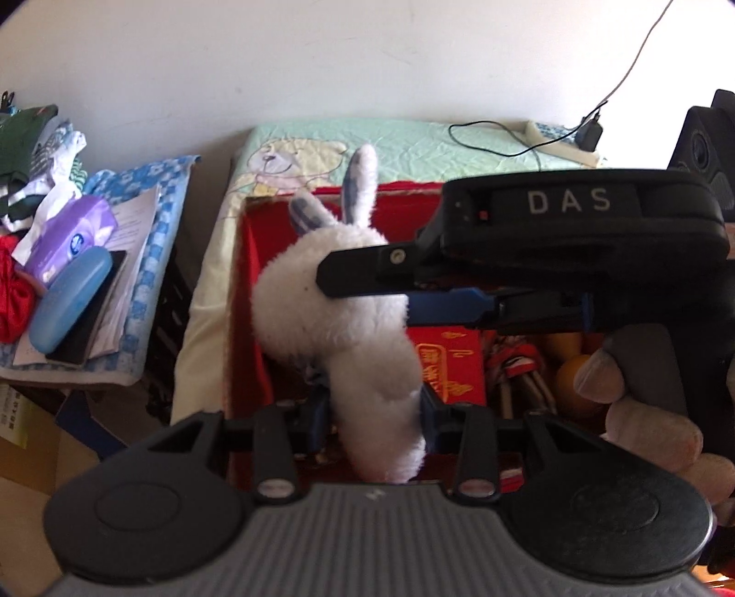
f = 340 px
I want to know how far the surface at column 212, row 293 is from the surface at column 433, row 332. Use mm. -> 221 mm
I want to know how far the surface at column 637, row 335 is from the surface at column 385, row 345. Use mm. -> 93 mm
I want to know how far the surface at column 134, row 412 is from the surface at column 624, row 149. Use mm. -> 1378 mm
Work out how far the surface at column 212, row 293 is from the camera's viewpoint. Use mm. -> 319 mm
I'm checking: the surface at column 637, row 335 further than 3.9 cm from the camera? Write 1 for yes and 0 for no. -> 1
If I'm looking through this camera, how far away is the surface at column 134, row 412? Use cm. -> 60.0 cm
